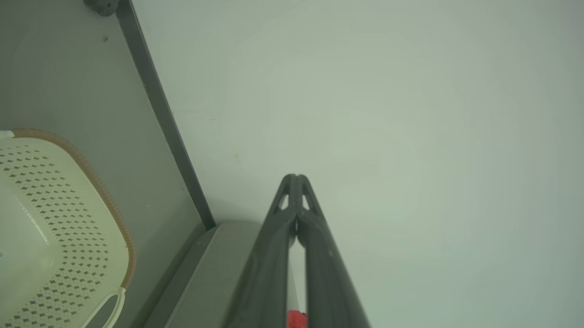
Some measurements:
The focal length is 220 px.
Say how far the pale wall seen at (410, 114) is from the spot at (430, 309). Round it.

0.84 meters

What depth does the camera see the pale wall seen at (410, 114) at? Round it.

0.56 meters

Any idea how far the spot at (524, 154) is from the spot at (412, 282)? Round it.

0.56 meters

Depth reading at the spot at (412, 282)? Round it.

0.83 meters

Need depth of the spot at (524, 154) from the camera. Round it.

0.56 meters

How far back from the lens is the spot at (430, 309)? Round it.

0.90 meters

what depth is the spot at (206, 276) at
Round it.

0.63 meters

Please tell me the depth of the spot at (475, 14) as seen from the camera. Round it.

0.44 meters

